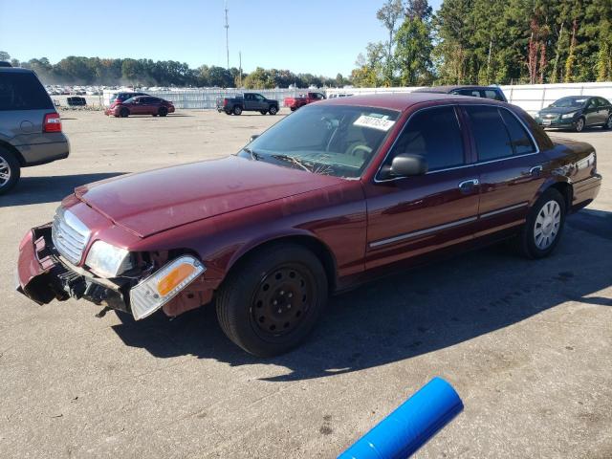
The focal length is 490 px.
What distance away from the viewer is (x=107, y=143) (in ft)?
51.3

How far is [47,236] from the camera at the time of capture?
357 cm

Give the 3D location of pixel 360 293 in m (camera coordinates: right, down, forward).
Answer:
(0.46, 0.55, 4.21)

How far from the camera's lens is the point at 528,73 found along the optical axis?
52.3 meters

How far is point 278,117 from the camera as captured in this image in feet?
110

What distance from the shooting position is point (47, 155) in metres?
8.02

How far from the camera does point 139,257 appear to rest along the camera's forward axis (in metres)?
2.68

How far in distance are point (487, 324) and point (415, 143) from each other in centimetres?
146

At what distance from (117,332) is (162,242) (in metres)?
1.16

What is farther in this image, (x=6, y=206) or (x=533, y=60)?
(x=533, y=60)

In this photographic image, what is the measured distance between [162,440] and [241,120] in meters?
27.2

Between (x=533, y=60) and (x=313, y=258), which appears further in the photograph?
(x=533, y=60)

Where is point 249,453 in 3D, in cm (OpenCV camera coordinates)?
(-27, 107, 233)

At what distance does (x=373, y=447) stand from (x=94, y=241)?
2299 millimetres

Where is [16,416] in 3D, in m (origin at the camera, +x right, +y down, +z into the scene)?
(-1.51, 0.98, 2.56)

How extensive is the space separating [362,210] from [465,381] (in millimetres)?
1251

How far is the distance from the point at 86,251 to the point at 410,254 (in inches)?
89.8

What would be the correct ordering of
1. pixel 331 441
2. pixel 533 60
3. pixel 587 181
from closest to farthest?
1. pixel 331 441
2. pixel 587 181
3. pixel 533 60

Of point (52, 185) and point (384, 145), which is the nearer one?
point (384, 145)

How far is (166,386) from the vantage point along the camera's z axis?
2838 millimetres

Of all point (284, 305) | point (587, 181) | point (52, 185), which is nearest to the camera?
point (284, 305)

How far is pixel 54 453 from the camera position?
2.32m

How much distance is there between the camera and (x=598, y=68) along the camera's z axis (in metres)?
37.1
